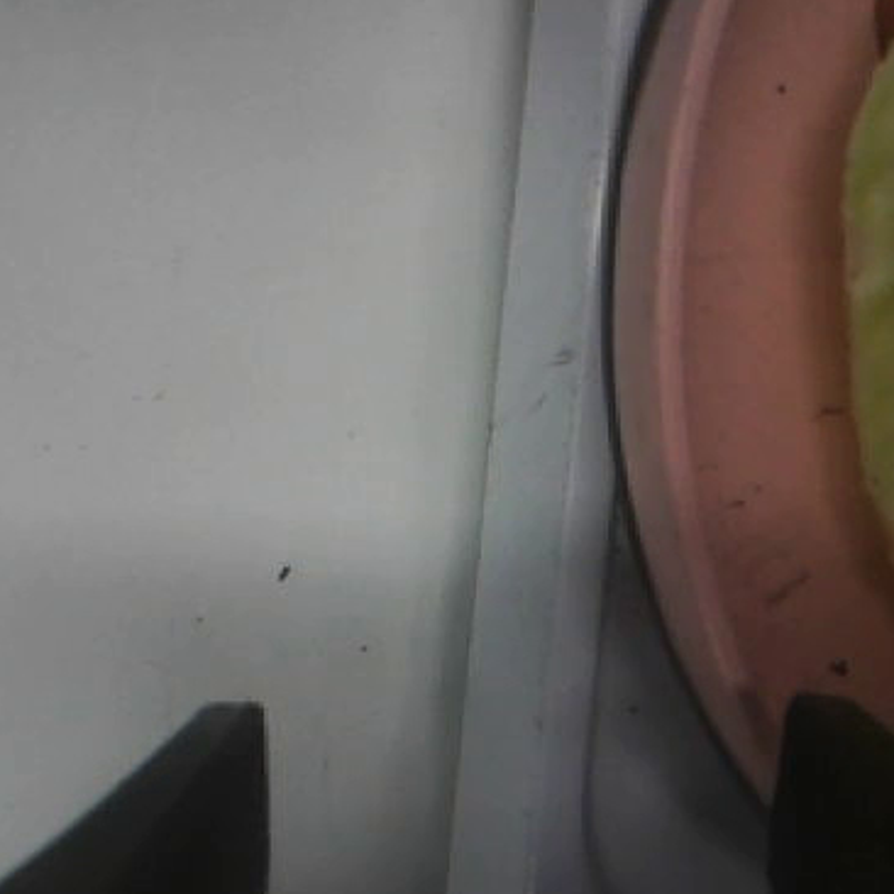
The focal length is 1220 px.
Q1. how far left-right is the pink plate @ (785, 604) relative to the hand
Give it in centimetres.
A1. Right 3.9 cm

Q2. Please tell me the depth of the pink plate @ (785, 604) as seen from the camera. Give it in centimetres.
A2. 17.5 cm

